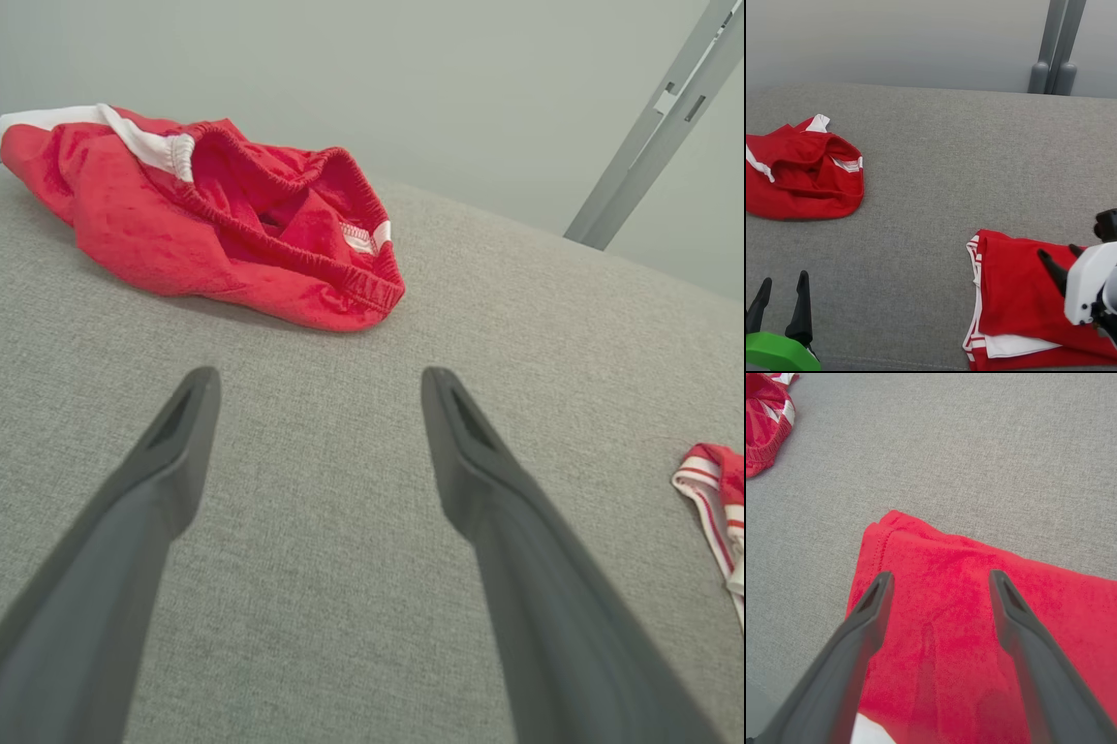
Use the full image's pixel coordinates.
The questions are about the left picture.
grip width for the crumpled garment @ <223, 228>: 9.5 cm
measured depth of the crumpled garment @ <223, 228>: 27.7 cm
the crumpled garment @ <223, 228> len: 23.9 cm
